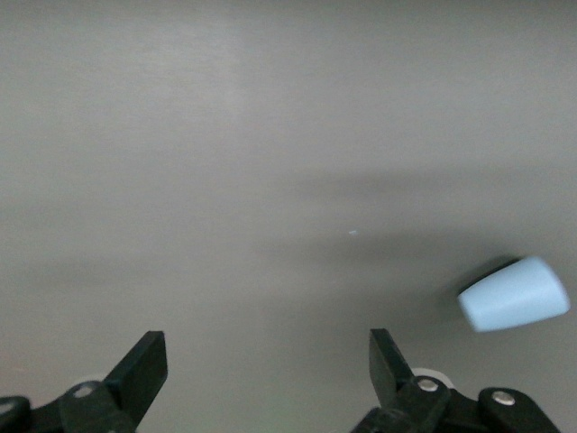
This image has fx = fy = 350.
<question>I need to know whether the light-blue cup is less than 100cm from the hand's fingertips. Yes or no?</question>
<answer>yes</answer>
